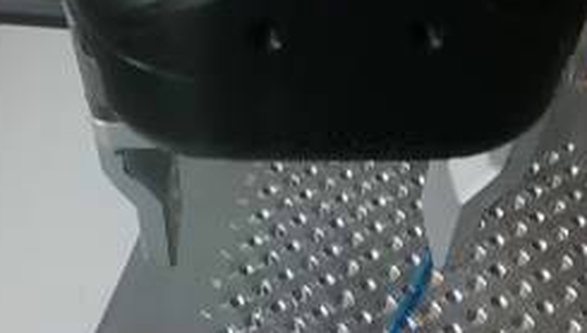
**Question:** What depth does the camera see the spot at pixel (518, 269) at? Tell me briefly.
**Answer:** Somewhere near 35.7 centimeters.

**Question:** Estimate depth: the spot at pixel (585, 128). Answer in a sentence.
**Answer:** The depth is 44.2 centimeters.

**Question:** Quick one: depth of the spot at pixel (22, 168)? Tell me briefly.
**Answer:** 149.9 centimeters.

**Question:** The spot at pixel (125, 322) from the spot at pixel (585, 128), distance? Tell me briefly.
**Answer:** 28.8 centimeters

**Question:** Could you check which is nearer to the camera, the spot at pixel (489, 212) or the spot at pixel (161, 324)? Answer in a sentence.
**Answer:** It looks like the spot at pixel (161, 324) is nearer.

